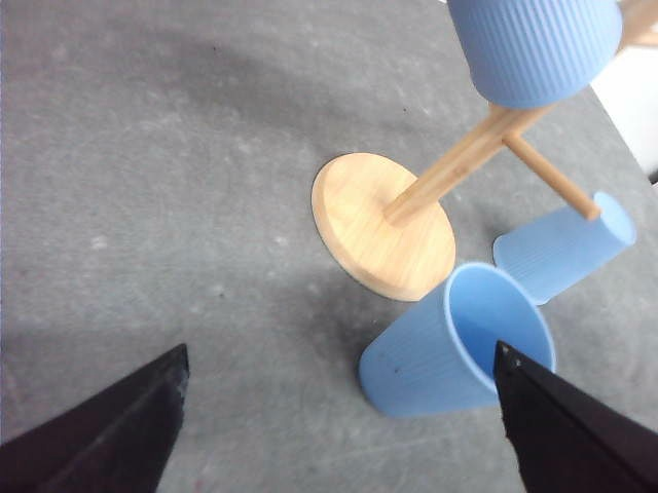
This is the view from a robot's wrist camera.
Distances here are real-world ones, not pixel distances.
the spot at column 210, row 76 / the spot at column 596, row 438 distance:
16.0 inches
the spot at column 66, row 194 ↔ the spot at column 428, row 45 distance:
21.4 inches
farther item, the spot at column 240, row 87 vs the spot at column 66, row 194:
the spot at column 240, row 87
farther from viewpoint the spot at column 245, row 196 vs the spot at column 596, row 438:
the spot at column 245, row 196
